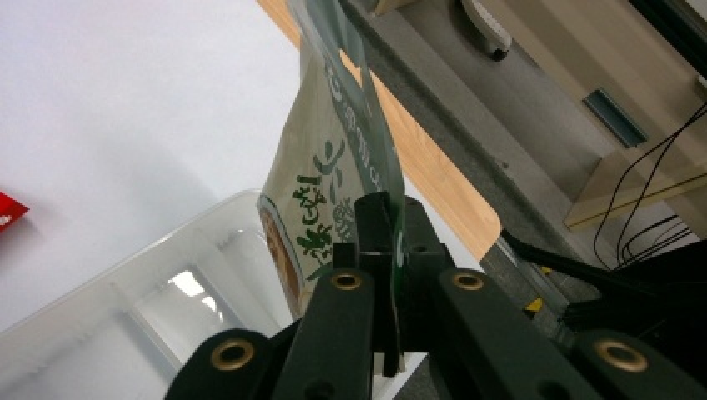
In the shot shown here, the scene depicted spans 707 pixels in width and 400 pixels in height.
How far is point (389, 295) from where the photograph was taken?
0.078 metres

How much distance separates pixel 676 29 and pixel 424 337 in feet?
3.043

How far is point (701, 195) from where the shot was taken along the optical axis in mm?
1049

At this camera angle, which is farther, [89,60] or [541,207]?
[541,207]

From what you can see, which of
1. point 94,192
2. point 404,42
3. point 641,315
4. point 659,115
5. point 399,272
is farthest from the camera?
point 404,42

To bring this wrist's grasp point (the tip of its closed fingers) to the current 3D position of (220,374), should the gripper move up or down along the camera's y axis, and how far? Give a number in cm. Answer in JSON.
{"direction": "down", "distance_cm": 1.9}

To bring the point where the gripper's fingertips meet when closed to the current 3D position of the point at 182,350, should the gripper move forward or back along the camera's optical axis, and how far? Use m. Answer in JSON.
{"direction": "forward", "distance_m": 0.125}

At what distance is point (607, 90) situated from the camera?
1087 mm

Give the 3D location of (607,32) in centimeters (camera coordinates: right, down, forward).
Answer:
(72.1, -47.3, 101.6)

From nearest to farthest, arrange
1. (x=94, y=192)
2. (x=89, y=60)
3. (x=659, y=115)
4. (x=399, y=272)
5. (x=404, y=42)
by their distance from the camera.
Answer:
(x=399, y=272), (x=94, y=192), (x=89, y=60), (x=659, y=115), (x=404, y=42)

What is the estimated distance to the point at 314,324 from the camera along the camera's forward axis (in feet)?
0.194

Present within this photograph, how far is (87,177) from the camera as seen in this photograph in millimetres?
258

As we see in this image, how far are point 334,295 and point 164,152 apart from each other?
27.1 centimetres

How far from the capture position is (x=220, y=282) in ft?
0.866

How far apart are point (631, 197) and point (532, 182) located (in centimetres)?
32.4

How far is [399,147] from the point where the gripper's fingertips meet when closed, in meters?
0.313

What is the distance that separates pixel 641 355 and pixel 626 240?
5.365 ft

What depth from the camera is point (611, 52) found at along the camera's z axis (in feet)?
3.389

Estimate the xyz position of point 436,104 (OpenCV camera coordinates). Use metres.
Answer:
(0.319, -0.366, 1.389)

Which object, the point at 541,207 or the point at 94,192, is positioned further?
the point at 541,207

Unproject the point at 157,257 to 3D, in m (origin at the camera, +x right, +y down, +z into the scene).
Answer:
(-0.137, 0.041, 0.253)

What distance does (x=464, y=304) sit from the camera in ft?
0.209

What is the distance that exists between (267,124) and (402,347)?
0.290 meters

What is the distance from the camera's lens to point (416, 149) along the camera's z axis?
1.389ft

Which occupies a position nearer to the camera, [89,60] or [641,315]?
[89,60]

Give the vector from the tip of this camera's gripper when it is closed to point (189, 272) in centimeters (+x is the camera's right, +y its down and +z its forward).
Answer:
(-12.6, 4.6, 14.6)

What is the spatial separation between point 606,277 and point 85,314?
120.4 cm
